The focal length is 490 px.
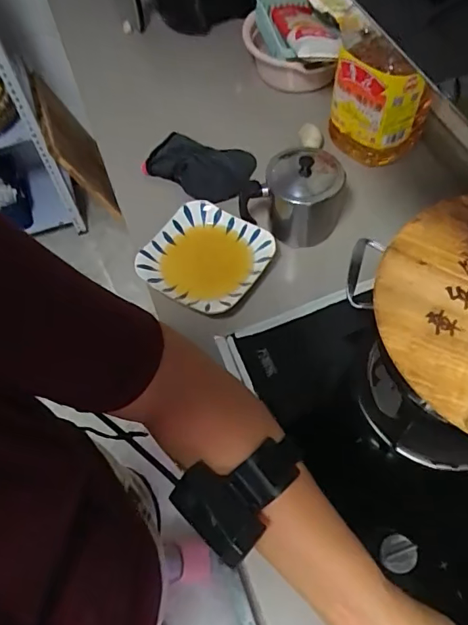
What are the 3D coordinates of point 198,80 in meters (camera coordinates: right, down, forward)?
(-0.085, -0.561, 1.194)

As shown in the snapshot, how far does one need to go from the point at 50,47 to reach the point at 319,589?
1472 millimetres

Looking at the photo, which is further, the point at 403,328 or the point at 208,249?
the point at 208,249

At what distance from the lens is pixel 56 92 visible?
1.492 m

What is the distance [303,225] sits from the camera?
0.781 meters

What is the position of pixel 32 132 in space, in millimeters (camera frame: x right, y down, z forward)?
(-574, -512, 1405)

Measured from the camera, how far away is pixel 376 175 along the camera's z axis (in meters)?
0.917

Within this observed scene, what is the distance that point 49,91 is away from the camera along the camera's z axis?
147.6cm

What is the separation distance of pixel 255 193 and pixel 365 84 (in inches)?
9.33

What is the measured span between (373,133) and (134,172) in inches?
38.92

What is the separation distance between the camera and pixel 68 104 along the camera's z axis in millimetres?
1532

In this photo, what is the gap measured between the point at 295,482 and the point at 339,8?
33.25 inches

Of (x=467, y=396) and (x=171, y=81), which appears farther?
(x=171, y=81)

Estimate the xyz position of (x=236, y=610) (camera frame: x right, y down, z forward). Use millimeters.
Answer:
(5, 692, 1148)

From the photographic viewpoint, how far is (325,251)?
80.7cm

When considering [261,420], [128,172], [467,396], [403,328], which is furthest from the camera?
[128,172]

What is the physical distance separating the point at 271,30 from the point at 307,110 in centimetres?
16.7

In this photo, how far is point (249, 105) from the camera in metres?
1.116

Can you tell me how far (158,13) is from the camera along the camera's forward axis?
1105mm

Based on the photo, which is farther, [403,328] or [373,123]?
[373,123]

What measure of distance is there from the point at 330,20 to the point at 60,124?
35.49 inches

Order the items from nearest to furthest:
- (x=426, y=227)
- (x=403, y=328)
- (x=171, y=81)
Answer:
(x=403, y=328)
(x=426, y=227)
(x=171, y=81)

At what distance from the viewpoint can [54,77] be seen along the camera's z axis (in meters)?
1.416
